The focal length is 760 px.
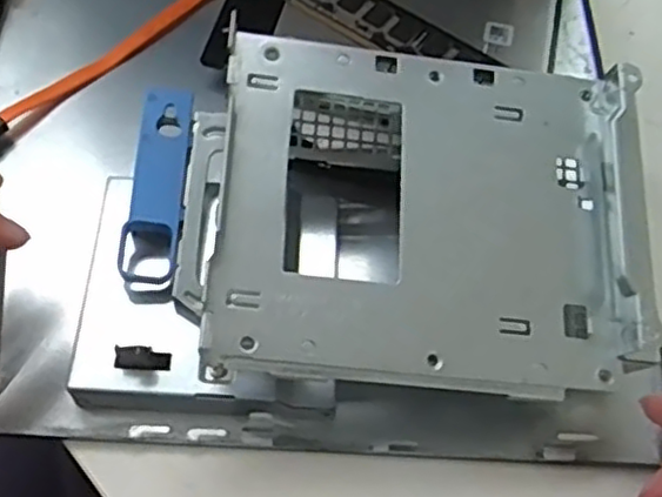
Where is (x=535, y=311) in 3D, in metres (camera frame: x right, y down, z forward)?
(0.071, 0.022, 0.269)

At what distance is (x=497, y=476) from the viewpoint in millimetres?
280

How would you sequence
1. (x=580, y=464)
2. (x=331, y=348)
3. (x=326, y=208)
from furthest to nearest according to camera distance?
(x=326, y=208)
(x=580, y=464)
(x=331, y=348)

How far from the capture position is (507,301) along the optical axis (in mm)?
268

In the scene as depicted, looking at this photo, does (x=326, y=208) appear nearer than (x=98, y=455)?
No

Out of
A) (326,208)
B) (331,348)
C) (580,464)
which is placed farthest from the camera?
(326,208)

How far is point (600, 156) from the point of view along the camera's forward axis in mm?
287

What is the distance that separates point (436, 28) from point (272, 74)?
11.5 cm

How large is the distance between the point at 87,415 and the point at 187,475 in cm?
4.4

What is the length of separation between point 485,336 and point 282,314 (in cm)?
7.0

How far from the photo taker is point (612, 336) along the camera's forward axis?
270 mm

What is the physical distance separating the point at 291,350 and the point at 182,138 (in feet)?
0.340

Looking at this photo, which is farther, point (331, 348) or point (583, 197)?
point (583, 197)

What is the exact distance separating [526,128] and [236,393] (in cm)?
14.7

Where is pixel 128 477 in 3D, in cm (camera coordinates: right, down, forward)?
(-7.3, 8.2, 26.8)

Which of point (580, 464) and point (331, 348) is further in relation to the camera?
point (580, 464)

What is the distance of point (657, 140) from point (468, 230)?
0.464ft

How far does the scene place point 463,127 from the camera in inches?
11.31

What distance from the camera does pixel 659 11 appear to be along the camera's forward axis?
402 millimetres

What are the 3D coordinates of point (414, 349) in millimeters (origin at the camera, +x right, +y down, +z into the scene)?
(28, 34, 256)

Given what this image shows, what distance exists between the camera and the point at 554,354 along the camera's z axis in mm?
265

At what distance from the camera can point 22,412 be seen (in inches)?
10.93

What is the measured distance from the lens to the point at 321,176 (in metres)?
0.326
